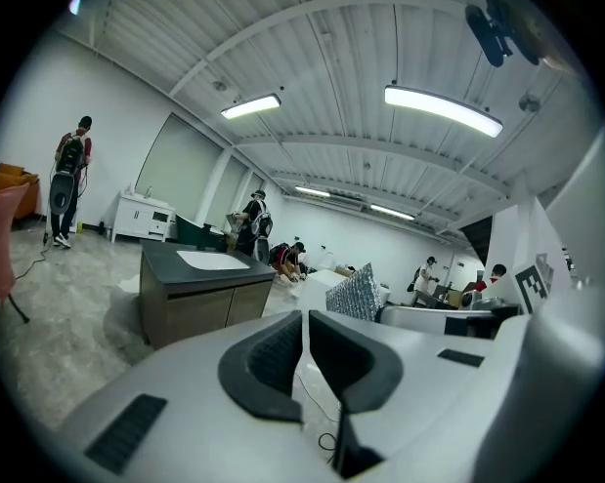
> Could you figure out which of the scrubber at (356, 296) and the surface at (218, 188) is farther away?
surface at (218, 188)
